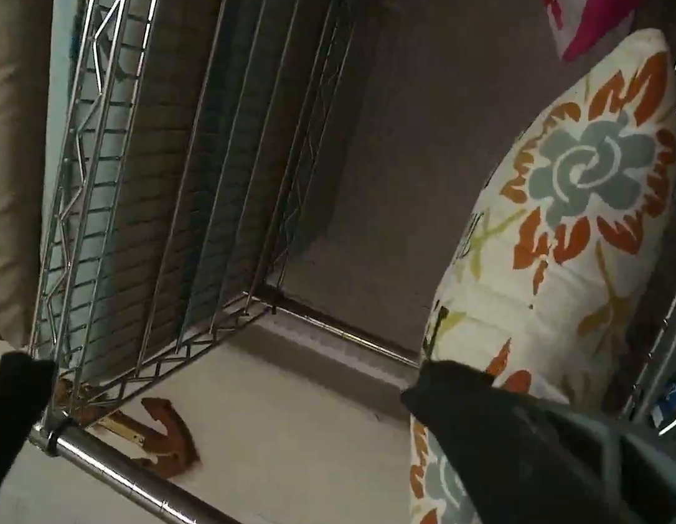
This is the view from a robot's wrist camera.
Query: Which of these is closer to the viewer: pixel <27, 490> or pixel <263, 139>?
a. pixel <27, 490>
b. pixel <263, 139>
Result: b
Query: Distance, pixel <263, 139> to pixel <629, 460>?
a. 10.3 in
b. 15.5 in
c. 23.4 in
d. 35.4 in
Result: c
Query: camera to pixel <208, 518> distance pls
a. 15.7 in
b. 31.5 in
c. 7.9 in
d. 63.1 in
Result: a
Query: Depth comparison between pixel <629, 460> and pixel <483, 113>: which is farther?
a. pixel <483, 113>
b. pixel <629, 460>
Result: a
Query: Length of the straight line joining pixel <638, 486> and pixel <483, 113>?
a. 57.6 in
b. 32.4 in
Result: b
